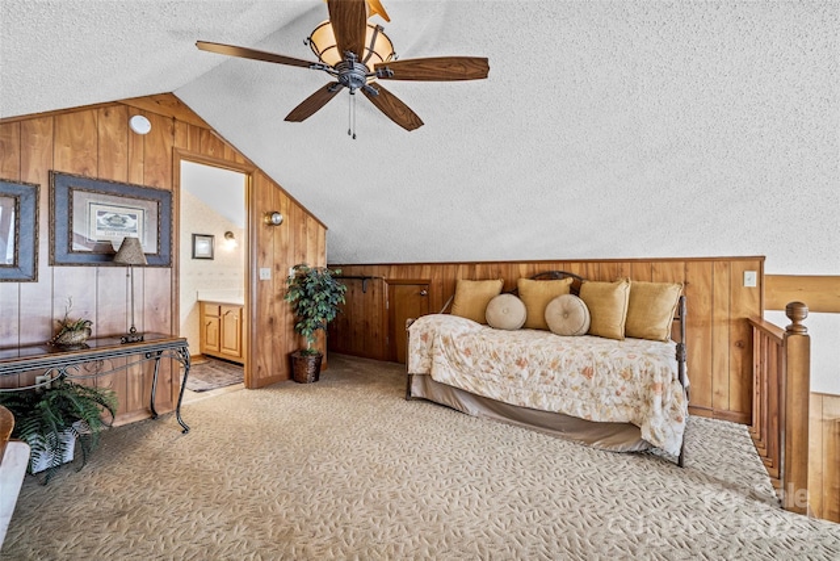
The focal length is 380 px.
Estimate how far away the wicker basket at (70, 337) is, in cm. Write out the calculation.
Endpoints: (53, 342), (90, 335)
Real span ≈ 22.7 cm
Span in the image = √((90 - 53)² + (342 - 335)²) = 38 px
Depth = focal length × real span / span in the image = 380 × 22.7 / 38 = 227.0 cm
